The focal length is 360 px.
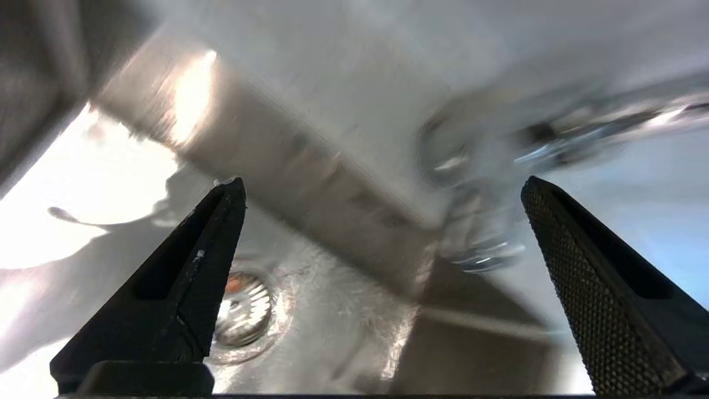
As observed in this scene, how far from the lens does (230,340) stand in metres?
0.414

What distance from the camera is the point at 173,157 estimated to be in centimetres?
36.8

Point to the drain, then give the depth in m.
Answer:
(244, 310), 0.422 m

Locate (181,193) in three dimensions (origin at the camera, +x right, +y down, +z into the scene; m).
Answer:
(-0.183, -0.011, 0.377)

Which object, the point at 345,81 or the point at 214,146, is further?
the point at 214,146

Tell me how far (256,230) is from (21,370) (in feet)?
0.779

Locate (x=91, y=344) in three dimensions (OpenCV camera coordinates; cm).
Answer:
(-4.8, 2.5, 6.4)

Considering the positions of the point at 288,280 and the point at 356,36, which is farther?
the point at 288,280

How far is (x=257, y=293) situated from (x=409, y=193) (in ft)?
0.816

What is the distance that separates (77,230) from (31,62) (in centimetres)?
15.2

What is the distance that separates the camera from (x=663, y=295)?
7.7 centimetres

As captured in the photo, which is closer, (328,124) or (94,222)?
(328,124)

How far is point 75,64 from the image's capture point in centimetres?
27.6

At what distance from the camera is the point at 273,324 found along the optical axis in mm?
442

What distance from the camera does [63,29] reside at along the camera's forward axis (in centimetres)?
23.3

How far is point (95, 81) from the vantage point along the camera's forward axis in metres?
0.301

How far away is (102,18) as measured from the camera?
0.222m

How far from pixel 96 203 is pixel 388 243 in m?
0.287
